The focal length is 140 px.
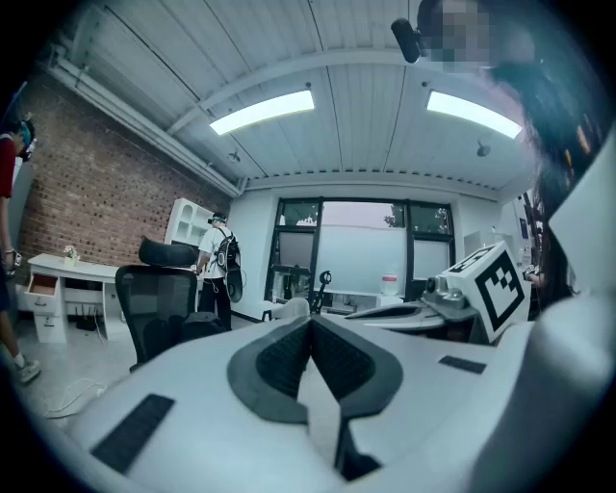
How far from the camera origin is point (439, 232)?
218.0 cm

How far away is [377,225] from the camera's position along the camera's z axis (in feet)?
8.21

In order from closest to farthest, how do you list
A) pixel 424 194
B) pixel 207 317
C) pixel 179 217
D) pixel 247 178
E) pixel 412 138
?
pixel 207 317 → pixel 412 138 → pixel 179 217 → pixel 424 194 → pixel 247 178

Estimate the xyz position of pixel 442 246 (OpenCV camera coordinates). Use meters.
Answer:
(2.452, 0.040, 2.115)

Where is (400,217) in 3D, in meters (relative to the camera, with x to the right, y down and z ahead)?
(1.728, -0.521, 2.436)

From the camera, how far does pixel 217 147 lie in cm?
189.3

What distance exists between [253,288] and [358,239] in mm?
2127

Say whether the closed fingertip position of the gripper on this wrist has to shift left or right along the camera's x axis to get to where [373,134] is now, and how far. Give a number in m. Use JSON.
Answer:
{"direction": "right", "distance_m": 0.808}

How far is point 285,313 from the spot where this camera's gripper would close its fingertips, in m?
1.62

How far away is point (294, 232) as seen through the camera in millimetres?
2810

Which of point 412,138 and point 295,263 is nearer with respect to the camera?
point 412,138

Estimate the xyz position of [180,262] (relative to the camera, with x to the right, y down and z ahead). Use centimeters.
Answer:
(-71.8, 9.9, 65.6)

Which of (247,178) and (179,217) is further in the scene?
(247,178)

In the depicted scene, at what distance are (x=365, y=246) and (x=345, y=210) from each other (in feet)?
2.59

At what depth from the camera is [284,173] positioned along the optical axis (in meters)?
2.62

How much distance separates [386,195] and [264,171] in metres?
2.38

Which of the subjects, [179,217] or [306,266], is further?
[306,266]

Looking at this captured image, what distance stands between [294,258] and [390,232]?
6.085 feet

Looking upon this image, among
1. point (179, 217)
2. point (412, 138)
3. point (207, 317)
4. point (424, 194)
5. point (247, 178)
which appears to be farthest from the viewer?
point (247, 178)

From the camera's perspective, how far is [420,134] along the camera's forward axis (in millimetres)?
1250

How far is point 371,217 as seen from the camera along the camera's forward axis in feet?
8.39

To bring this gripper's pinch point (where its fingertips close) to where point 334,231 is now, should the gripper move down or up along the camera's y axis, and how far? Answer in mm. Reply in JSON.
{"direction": "up", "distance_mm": 299}

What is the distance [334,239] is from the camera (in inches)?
103.29

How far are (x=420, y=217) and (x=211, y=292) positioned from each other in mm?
3628

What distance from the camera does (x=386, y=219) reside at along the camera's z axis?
8.168 feet

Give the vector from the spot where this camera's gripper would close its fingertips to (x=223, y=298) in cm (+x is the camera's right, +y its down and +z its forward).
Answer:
(-114.6, 66.2, 161.4)

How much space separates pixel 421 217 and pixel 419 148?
1.31m
